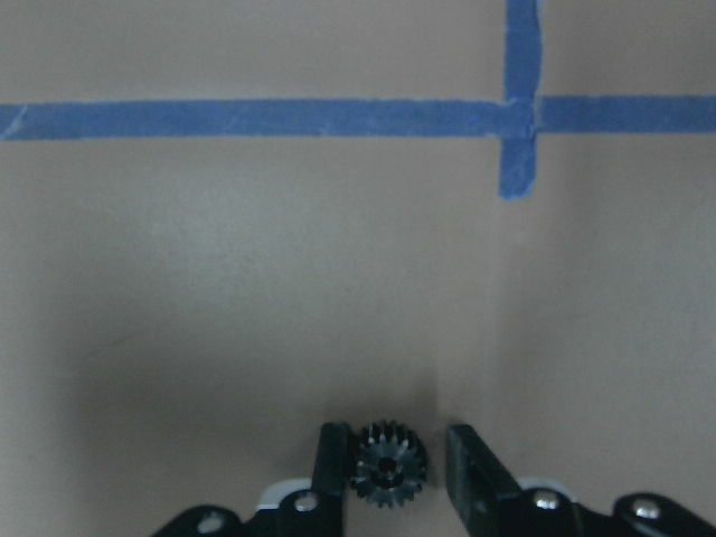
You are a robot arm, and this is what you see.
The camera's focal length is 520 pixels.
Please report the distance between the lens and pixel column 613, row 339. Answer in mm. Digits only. 147
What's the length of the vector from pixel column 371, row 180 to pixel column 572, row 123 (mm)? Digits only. 56
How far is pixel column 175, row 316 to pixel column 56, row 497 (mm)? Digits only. 70
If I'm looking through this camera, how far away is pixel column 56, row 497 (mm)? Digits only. 160
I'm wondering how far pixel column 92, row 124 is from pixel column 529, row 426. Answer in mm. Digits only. 151
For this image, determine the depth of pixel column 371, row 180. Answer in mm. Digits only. 143
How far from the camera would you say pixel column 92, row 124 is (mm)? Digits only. 144
